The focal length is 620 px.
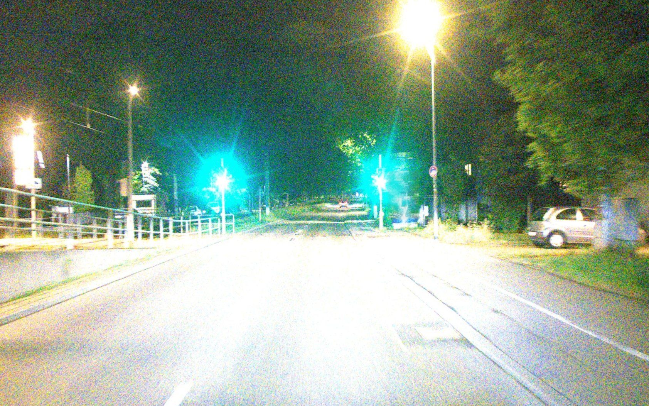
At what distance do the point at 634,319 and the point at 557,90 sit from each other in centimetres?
408

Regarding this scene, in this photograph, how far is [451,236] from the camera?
23.5 m

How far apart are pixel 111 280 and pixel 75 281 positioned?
0.83 m

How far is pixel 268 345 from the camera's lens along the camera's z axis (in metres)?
7.02

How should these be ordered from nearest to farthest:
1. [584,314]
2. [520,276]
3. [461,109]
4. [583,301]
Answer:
[584,314]
[583,301]
[520,276]
[461,109]

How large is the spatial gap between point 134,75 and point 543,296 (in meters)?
38.9

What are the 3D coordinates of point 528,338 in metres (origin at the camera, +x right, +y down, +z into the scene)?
(2.28, 1.44, 6.98)

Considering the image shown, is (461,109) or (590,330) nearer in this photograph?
(590,330)

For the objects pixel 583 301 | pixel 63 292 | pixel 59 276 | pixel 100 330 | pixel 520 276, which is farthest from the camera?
pixel 520 276

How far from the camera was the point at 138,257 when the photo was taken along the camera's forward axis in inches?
629

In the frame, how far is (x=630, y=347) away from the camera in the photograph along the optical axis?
634 centimetres

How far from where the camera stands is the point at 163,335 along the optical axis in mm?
7382

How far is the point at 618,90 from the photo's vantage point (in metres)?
10.00

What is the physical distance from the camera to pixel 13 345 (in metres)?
6.81

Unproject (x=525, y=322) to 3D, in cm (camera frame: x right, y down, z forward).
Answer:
(250, 141, 777)

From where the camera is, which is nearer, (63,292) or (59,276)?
(63,292)

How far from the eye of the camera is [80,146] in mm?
41575

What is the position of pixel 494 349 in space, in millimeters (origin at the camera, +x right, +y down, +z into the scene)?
(1802, 1485, 6632)

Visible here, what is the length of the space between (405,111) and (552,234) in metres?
31.6

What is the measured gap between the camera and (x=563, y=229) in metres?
21.1

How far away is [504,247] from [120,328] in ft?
49.0

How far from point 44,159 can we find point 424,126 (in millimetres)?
46330

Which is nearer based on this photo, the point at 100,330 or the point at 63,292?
the point at 100,330
